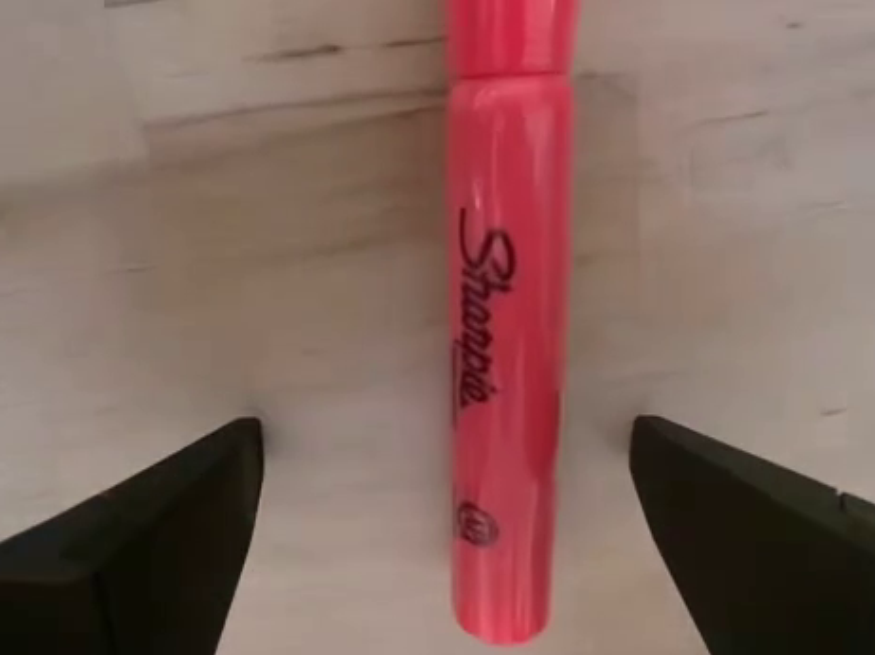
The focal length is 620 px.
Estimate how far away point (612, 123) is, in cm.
8.9
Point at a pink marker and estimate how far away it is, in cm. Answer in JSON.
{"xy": [512, 31], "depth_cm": 7.3}
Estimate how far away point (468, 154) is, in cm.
8.0
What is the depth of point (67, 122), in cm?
8.9
